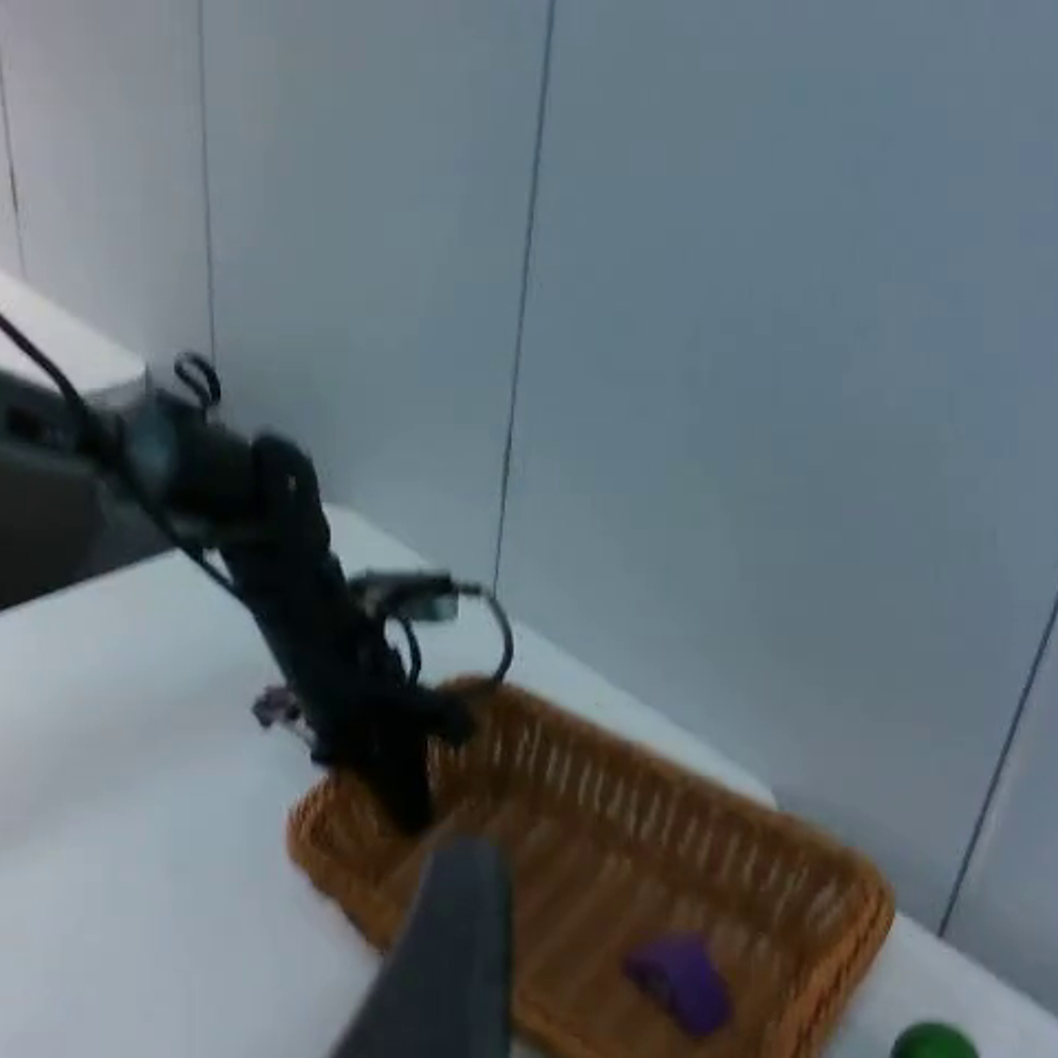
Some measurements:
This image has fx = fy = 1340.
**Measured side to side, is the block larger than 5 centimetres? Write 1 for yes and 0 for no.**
0

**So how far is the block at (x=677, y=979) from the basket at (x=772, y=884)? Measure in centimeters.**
9.4 centimetres

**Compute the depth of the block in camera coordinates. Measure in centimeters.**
72.0 centimetres

